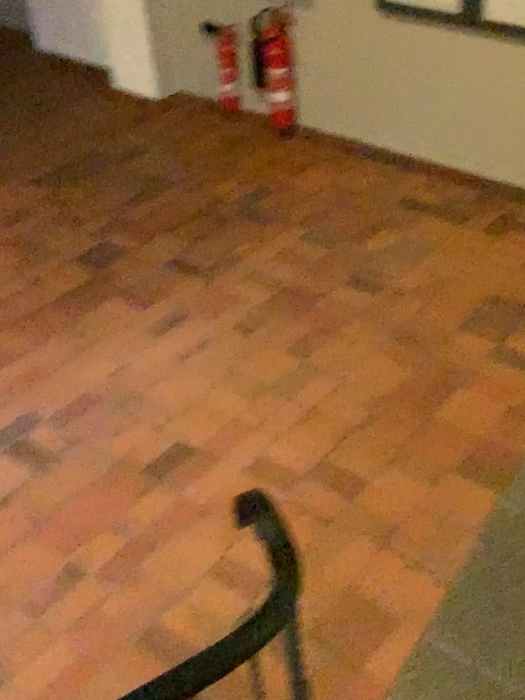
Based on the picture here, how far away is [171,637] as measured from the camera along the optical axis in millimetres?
3227

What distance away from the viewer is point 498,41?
15.4 feet

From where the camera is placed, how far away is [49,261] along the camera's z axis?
4999 mm

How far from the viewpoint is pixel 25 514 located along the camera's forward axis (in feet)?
12.1

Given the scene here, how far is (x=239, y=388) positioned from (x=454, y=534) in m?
1.09

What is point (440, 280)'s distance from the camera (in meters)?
4.53

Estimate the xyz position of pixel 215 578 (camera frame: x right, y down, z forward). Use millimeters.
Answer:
(-143, 704, 3375)

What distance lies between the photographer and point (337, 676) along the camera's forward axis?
10.1ft

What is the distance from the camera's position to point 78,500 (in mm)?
3715

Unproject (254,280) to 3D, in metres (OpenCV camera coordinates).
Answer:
(-0.04, -0.31, 4.70)

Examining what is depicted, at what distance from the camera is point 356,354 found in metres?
4.21

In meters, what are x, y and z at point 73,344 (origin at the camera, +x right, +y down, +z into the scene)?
(-0.78, -0.03, 4.44)

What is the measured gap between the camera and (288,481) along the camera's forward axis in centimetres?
370
